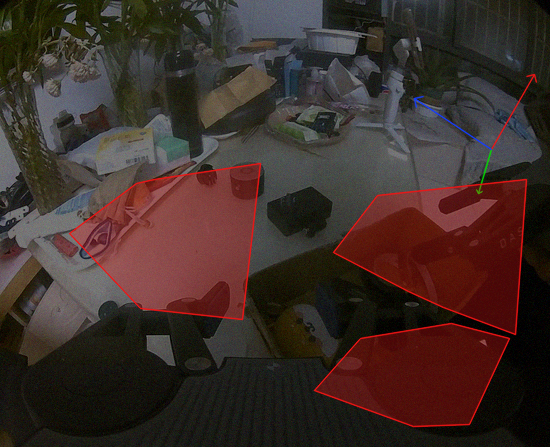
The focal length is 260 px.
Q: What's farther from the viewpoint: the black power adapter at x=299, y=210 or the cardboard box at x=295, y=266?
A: The black power adapter.
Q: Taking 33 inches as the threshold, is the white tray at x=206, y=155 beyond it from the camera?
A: No.
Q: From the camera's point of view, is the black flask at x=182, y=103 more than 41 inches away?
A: No.
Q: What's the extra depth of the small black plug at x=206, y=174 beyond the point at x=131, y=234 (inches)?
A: 2.8 inches.
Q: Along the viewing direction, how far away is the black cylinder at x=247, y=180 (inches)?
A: 15.7 inches.
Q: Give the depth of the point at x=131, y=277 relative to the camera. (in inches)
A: 12.0 inches.
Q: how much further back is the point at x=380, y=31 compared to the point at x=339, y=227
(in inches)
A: 25.1 inches.
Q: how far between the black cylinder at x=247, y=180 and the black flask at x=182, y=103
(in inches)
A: 9.1 inches.
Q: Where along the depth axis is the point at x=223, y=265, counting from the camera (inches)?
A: 12.8 inches.
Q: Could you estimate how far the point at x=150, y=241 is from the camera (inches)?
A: 13.9 inches.
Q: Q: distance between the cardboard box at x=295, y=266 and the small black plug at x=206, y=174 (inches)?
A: 10.8 inches.
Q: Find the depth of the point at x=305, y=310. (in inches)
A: 8.9 inches.
